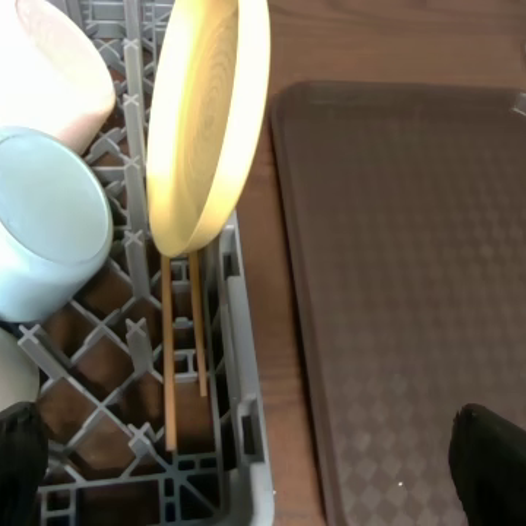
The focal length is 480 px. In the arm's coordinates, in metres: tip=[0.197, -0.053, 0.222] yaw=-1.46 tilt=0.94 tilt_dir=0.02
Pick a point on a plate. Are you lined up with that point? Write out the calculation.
Plate: pixel (206, 123)
Going straight down, the gripper lands at: (194, 482)
Offset right in the image ≈ -0.007 m (as if seen from straight overhead; perspective puts the point's pixel right of the landing spot)
Offset up in the image ≈ 0.214 m
Image right, in the arm's axes = (cos(yaw), sin(yaw)) = (cos(-1.46), sin(-1.46)) = (0.111, -0.994)
Image up, in the arm's axes = (-sin(yaw), cos(yaw)) = (0.994, 0.111)
Move = offset right × image right + offset up × image up = -0.007 × (0.111, -0.994) + 0.214 × (0.994, 0.111) = (0.212, 0.031) m
New position = tip + move = (0.197, -0.053) + (0.212, 0.031) = (0.409, -0.022) m
Length of the move = √(0.212² + 0.031²) = 0.214 m
Lined up (within 0.02 m)? 0.214 ≥ 0.02, so no
